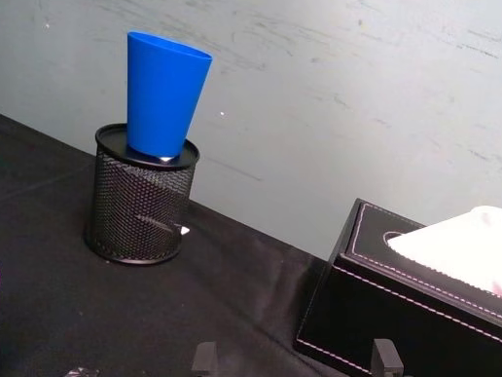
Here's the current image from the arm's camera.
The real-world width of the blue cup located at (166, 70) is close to 4.9 centimeters.
